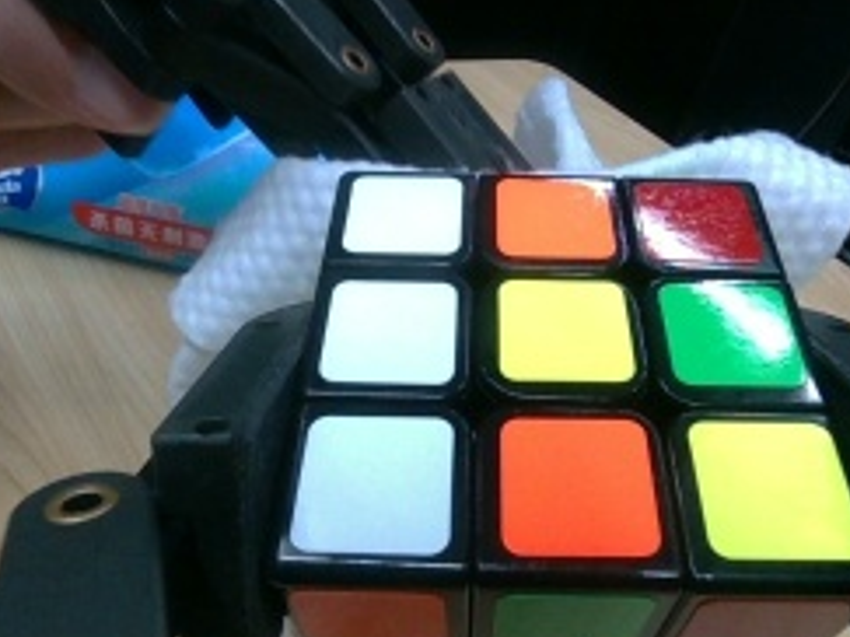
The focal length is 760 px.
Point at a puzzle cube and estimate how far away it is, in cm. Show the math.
Pixel: (568, 362)
Edge pixels: (298, 439), (843, 466)
Apparent size = sqrt((843 - 298)^2 + (466 - 439)^2) = 546 px
Physical size: about 4.9 cm
Depth = focal length * physical size / apparent size = 760 * 4.9 / 546 = 6.8 cm
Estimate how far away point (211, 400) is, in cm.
6.4
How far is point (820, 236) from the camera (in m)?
0.125
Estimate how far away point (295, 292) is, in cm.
12.4
